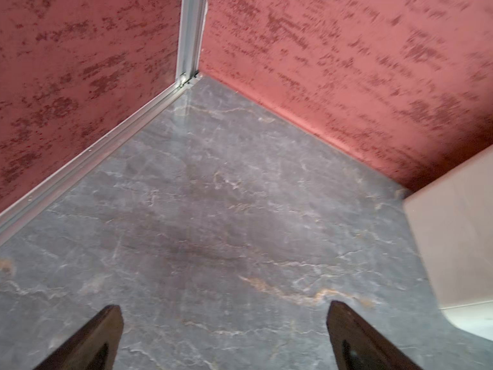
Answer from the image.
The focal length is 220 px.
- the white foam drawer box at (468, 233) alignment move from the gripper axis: right by 31 cm, down by 8 cm
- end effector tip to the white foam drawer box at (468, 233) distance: 36 cm
